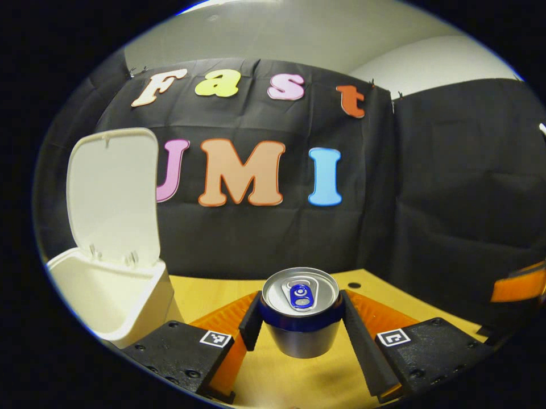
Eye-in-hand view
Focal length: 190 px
| lens-to-pixel (216, 140) distance | 68 cm |
| depth to the pop can located at (300, 309) | 10 cm |
| measured distance the pop can located at (300, 309) to pixel (364, 282) | 59 cm |
| pixel (300, 250) depth | 74 cm |
